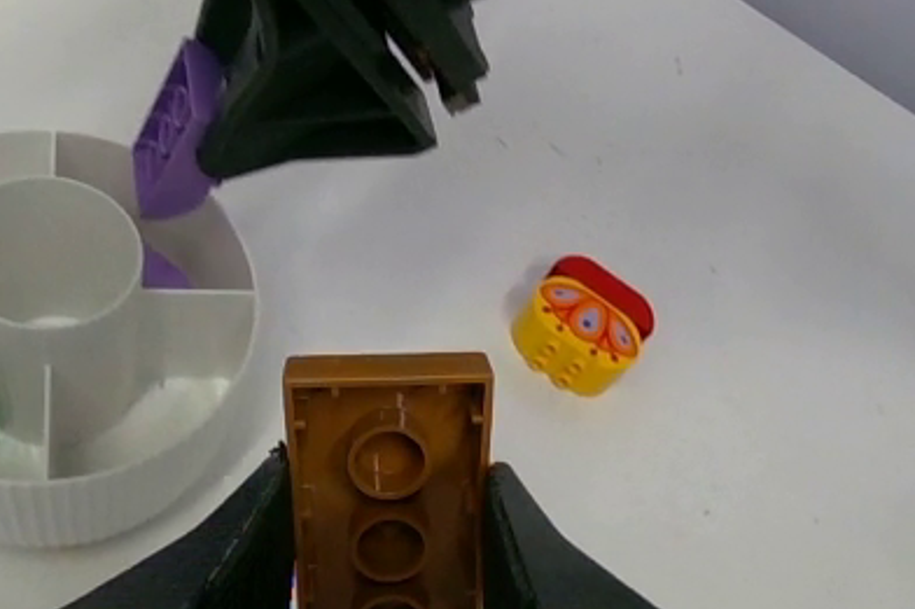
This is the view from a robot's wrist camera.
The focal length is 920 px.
The estimated depth of the orange-brown lego located at (390, 432) from the camera is 14.4 centimetres.
The estimated depth of the yellow-and-red lego located at (582, 327) from the camera is 47.1 centimetres.
Measured across, the yellow-and-red lego located at (582, 327) comes to 6.1 centimetres.
